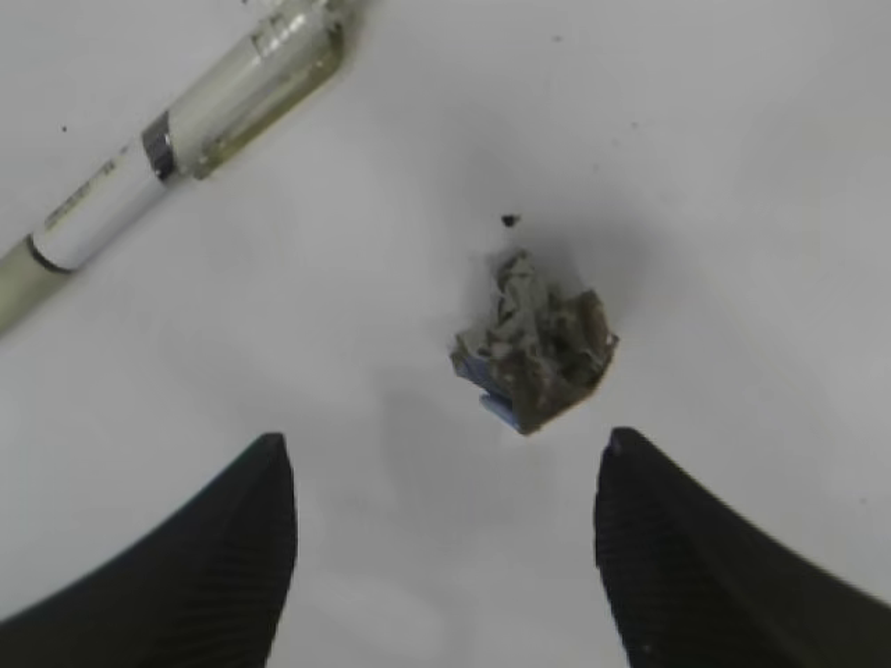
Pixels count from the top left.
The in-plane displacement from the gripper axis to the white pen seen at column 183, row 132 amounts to 5.2 cm to the left and 4.7 cm up.
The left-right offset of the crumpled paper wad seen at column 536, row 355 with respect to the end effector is 2.0 cm to the right.
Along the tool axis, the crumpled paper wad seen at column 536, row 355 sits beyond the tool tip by 2.2 cm.
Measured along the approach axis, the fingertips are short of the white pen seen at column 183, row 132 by 4.5 cm.
